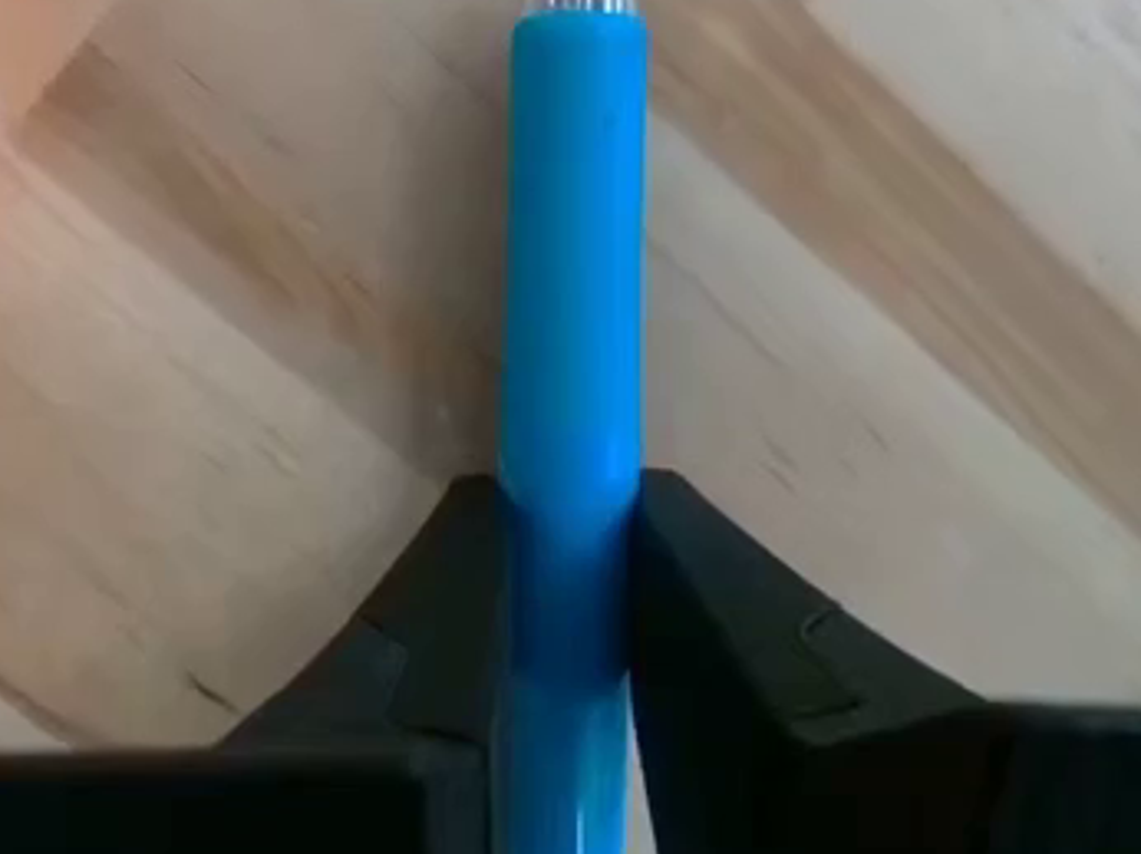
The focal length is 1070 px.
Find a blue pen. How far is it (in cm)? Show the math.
Position in the image: (575, 169)
Edges: (500, 387), (642, 391)
Apparent span = √((642 − 500)² + (391 − 387)²) = 142 px
True span ≈ 1.3 cm
Depth = focal length × true span ÷ apparent span = 1070 × 1.3 ÷ 142 = 9.8 cm
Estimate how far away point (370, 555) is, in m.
0.11
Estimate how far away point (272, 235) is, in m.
0.10
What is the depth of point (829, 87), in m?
0.11
